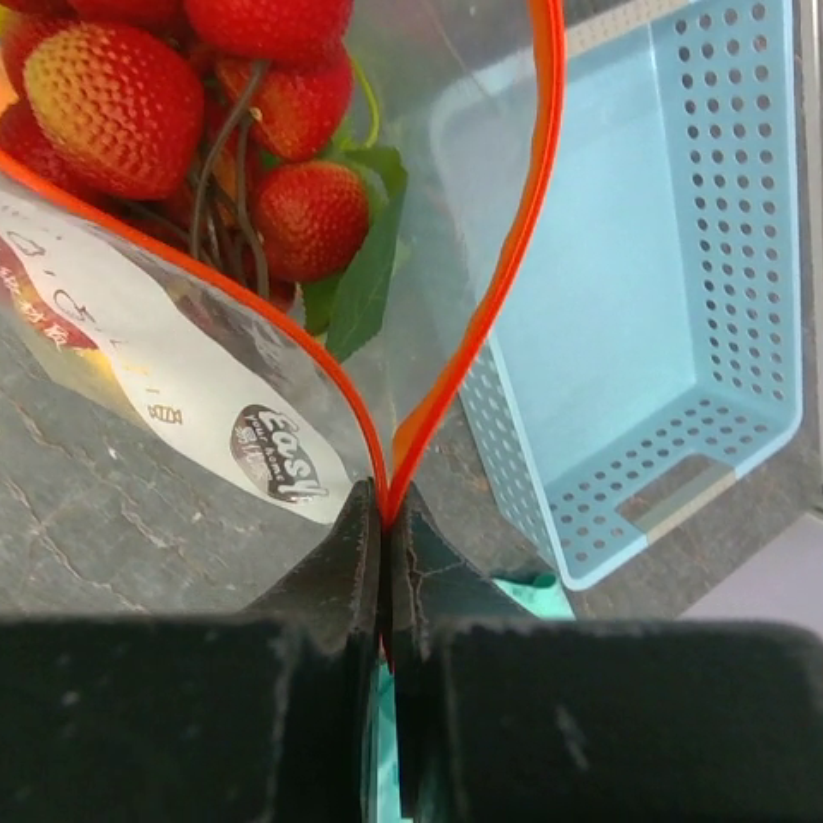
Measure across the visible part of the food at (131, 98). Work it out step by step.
Physical size ≈ 3.5 cm
Edge pixels: (60, 153), (183, 60)
Size in pixels = √((183 - 60)² + (153 - 60)²) = 154 px
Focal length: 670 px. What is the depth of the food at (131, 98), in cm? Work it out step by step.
Depth = focal length · physical size / size in pixels = 670 · 3.5 / 154 = 15.2 cm
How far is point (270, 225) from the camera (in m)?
0.18
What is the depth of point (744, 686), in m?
0.03
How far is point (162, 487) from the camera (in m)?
0.36
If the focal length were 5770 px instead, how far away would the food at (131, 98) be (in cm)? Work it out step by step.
Depth = focal length · physical size / size in pixels = 5770 · 3.5 / 154 = 131.1 cm
